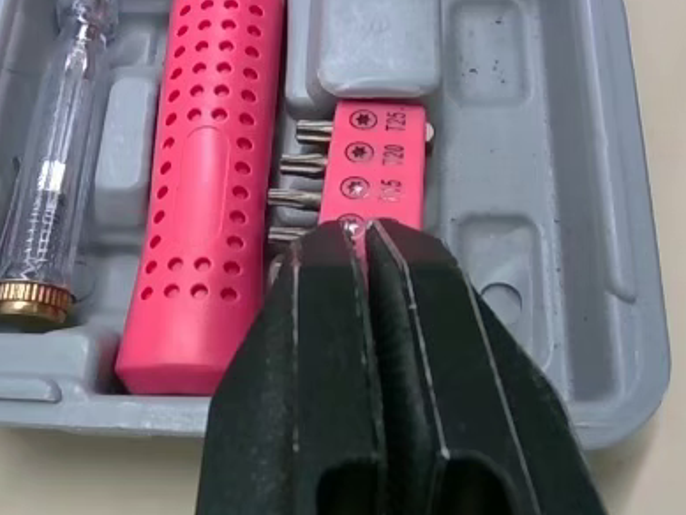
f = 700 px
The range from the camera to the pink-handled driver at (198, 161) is 0.115 m.
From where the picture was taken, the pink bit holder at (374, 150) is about 0.116 m away.
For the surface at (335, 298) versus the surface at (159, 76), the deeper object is the surface at (159, 76).
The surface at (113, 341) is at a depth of 0.108 m.
